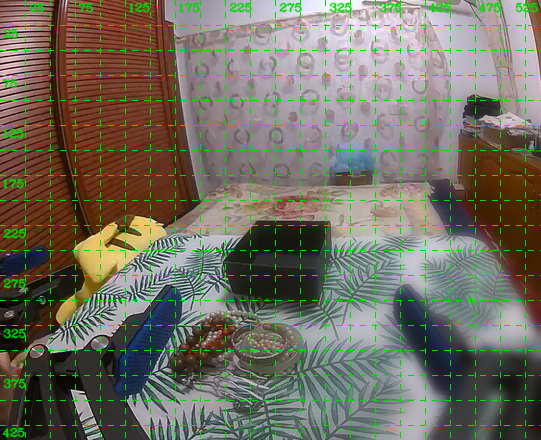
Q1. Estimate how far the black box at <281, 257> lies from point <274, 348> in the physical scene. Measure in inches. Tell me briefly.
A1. Roughly 7.8 inches in a straight line.

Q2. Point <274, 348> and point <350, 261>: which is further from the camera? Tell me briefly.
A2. Point <350, 261> is further.

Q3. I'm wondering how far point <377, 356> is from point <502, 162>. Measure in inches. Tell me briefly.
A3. 66.7 inches or so.

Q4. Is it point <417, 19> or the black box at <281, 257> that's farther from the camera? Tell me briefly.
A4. The farther one is point <417, 19>.

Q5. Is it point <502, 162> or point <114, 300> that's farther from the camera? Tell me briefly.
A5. Point <502, 162>, by depth.

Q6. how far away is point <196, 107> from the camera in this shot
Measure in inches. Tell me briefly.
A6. It's about 88.8 inches away.

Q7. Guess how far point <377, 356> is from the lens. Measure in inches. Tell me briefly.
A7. Approximately 9.1 inches.

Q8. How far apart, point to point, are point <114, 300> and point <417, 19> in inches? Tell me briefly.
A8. Somewhere around 100.4 inches.

